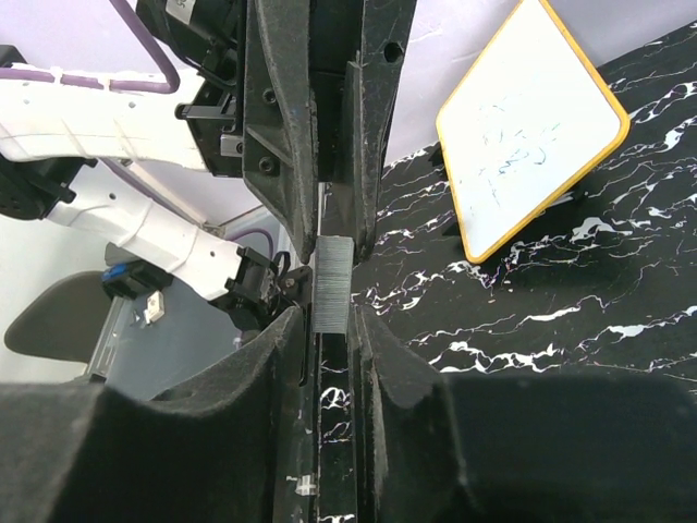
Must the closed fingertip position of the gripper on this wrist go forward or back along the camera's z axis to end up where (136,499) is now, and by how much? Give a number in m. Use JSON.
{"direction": "back", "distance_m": 0.107}

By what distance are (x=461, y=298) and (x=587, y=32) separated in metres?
0.421

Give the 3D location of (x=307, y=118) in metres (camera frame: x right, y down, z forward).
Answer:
(-0.014, -0.051, 0.148)

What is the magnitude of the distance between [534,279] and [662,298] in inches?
4.63

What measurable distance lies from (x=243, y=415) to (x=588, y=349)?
41.6 cm

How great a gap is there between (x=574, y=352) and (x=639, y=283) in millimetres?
93

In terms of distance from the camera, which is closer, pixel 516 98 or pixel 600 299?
pixel 600 299

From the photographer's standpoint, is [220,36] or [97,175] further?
[97,175]

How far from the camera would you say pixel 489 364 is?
0.448 m

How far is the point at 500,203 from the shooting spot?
18.60 inches

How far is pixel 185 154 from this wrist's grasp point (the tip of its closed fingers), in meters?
0.237

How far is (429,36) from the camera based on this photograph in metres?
0.603

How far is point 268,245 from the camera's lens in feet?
2.564

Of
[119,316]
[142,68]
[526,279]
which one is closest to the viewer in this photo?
[526,279]

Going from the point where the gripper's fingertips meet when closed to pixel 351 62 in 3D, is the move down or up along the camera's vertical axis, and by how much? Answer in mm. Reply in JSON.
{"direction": "up", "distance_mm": 94}

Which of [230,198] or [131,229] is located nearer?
[131,229]

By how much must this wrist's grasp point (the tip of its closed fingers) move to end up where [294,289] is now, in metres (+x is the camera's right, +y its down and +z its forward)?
(-0.076, 0.020, 0.512)

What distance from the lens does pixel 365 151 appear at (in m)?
0.150

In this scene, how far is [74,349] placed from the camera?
1184mm

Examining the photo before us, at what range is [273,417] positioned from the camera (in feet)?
0.364

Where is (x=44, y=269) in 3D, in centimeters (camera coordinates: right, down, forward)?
(-134.2, 1.8, 186.3)

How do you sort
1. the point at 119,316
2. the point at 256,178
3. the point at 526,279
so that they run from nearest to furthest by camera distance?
the point at 256,178
the point at 526,279
the point at 119,316

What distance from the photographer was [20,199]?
1.250 feet

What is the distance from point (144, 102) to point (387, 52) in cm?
22.2

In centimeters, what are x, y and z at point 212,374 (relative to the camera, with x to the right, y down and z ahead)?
(-2.7, 2.2, 8.5)

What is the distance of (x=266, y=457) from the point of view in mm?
98

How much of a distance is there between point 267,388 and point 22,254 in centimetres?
219.6
